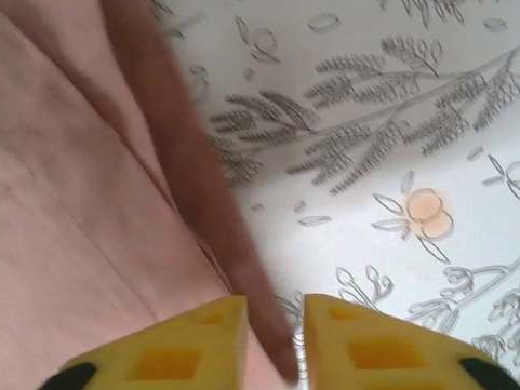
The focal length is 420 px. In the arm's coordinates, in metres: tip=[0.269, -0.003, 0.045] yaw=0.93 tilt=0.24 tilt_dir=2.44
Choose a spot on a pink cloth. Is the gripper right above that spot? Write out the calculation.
Pink cloth: at (58, 247)
Where the gripper would land: (272, 248)
Gap right in the picture ≈ -0.061 m
Gap up in the picture ≈ 0.005 m
Picture right, in the arm's axes = (cos(yaw), sin(yaw)) = (cos(0.93), sin(0.93)) = (0.598, 0.802)
Picture up, in the arm's axes = (-sin(yaw), cos(yaw)) = (-0.802, 0.598)
Move = gap right × picture right + gap up × picture up = -0.061 × (0.598, 0.802) + 0.005 × (-0.802, 0.598) = (-0.040, -0.046) m
Target = tip + move = (0.269, -0.003) + (-0.040, -0.046) = (0.229, -0.049) m
Distance to move = √((-0.040)² + (-0.046)²) = 0.061 m
Lined up (within 0.02 m)? 0.061 ≥ 0.02, so no
